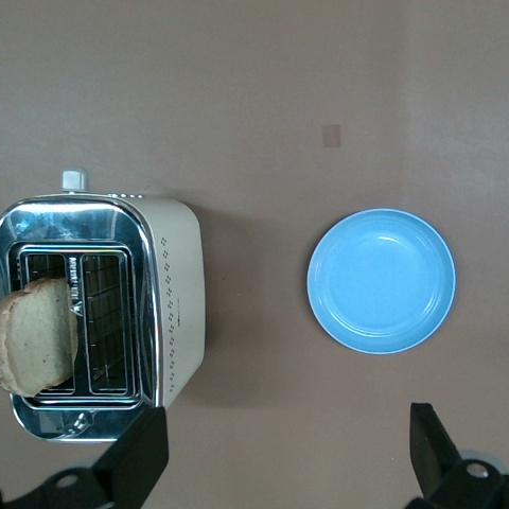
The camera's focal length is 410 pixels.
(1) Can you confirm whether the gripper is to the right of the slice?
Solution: Yes
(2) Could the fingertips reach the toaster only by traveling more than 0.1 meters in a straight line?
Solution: Yes
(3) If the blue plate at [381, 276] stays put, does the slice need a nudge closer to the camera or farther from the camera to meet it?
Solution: Farther
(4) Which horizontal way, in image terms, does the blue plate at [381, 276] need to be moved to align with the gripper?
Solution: Left
